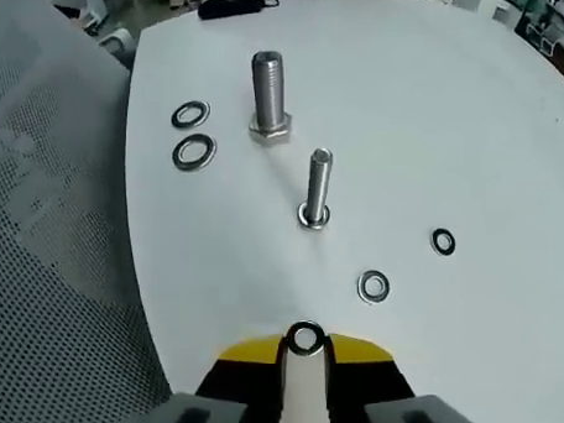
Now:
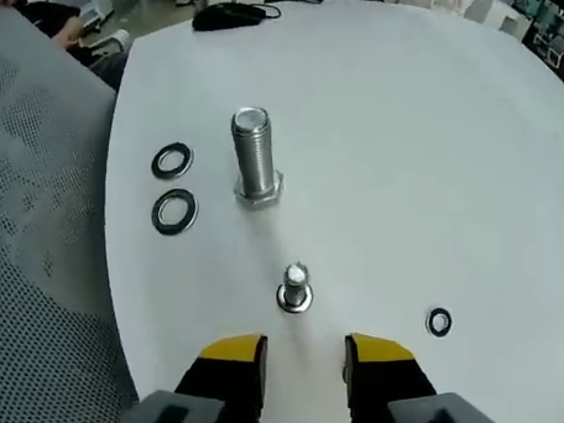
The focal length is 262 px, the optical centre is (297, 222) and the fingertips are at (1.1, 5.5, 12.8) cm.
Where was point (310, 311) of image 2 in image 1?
[329, 229]
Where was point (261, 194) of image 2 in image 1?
[274, 129]
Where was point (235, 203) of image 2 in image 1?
[250, 141]
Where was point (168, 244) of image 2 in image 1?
[188, 178]
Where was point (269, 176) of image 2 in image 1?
[280, 112]
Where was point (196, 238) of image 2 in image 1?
[214, 171]
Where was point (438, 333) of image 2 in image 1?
[443, 251]
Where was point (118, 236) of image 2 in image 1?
[139, 177]
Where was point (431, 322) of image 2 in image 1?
[435, 240]
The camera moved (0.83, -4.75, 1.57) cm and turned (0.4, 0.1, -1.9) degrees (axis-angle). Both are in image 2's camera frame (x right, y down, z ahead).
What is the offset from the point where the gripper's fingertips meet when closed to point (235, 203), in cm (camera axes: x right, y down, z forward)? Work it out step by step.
Match in image 1: (250, 141)
Lens distortion: small
Without the rotation = (250, 141) rotated by (-0.4, -0.1, 1.9) degrees = (252, 141)
Shift in y = 141 - 203 = -62 px
Pixels from centre = 141 - 222 = -81 px
Depth = (focal length · move down - pixels from centre · move ahead) / shift = (262 · (-4.75) - (-81) · 1.57) / (-62) = (-1244.5 - (-127.17)) / (-62) = -1117.33 / (-62) = 18.0 cm
Right of the camera = (x - centre x) · depth / focal length = (235 - 297) · 18.0 / 262 = -4.3 cm
Down from the camera = (y - centre y) · depth / focal length = (203 - 222) · 18.0 / 262 = -1.3 cm
Offset = (right, down, depth) - fingertips = (-4.3, -1.3, 18.0) - (1.1, 5.5, 12.8) = (-5.4, -6.8, 5.2) cm
Would the fingertips close on that exact spot? no
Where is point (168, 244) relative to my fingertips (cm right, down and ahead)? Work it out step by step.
Match in image 1: (188, 178)
Lens distortion: too large to triangulate
Depth ≈ 15.8 cm
Right of the camera ≈ -8.5 cm
Down from the camera ≈ 1.5 cm
Offset = (right, down, depth) - fingertips = (-8.5, 1.5, 15.8) - (1.1, 5.5, 12.8) = (-9.6, -4.0, 3.0) cm
Would the fingertips close on that exact spot? no
